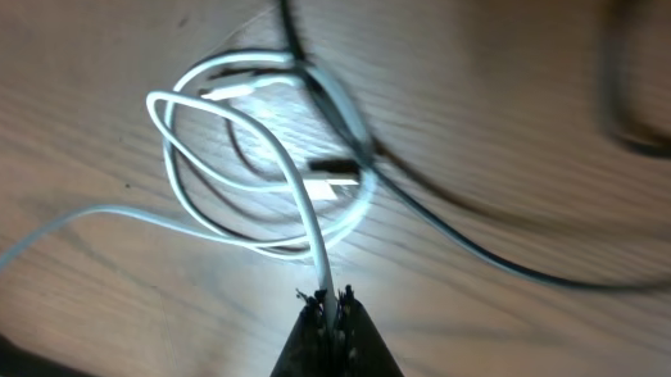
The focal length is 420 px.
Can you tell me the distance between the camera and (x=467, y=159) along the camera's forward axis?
172 millimetres

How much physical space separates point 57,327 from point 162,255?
13.6 centimetres

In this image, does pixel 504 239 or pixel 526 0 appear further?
pixel 504 239

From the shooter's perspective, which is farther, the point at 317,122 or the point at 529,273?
the point at 529,273

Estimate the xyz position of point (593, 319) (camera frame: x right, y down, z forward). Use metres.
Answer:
(0.125, 0.064, 0.206)

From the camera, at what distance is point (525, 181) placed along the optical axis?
17.3cm

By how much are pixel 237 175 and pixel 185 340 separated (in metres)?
0.14

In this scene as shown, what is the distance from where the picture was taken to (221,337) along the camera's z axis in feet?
0.87

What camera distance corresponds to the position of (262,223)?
20.9cm

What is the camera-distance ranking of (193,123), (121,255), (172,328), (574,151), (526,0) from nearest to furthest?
1. (526,0)
2. (574,151)
3. (193,123)
4. (121,255)
5. (172,328)

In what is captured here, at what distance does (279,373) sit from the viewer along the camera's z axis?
0.219ft

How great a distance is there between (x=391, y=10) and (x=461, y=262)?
0.12m

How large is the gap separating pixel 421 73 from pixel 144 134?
12.8 centimetres

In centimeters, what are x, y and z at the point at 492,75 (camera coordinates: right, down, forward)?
(5.7, -4.1, 15.3)

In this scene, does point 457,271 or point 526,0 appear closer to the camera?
point 526,0

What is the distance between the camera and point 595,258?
0.19 metres

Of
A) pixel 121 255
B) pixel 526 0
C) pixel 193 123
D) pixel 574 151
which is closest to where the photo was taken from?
pixel 526 0

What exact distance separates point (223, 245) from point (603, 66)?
7.29 inches

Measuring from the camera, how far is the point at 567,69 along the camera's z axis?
0.484ft

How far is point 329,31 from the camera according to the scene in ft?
0.51

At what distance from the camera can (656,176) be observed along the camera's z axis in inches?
6.42

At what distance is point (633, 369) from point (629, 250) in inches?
3.20

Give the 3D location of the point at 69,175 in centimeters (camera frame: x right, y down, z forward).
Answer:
(-14.0, -0.7, 21.3)
